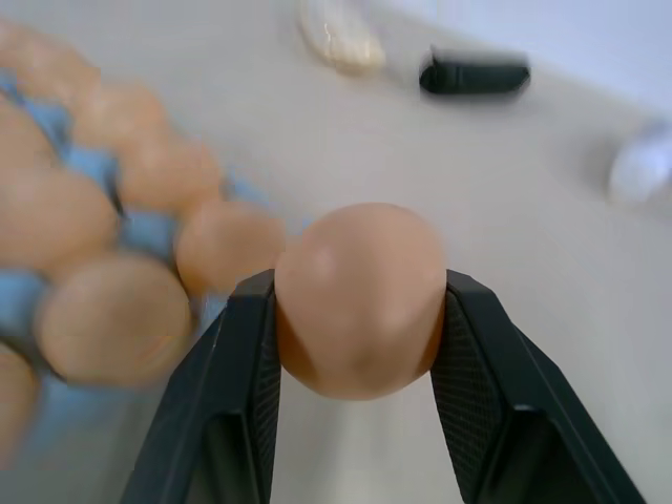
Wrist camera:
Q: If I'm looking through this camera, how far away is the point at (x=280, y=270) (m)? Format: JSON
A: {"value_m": 0.082}
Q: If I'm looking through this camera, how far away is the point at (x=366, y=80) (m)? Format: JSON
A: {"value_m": 0.357}
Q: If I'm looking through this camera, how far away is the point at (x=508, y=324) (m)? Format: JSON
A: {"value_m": 0.068}
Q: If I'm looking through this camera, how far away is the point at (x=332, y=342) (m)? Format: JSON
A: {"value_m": 0.074}
